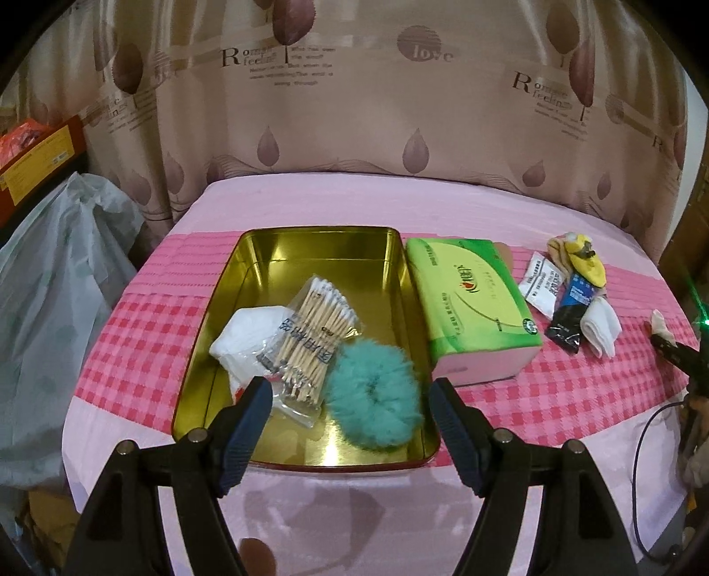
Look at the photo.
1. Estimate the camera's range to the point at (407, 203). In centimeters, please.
41.8cm
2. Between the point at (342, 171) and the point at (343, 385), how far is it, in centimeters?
44.0cm
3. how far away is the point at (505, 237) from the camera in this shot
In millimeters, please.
369mm
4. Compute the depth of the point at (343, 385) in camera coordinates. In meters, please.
0.188m
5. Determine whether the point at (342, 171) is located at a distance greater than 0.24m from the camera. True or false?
true
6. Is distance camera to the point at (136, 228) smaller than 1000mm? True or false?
true
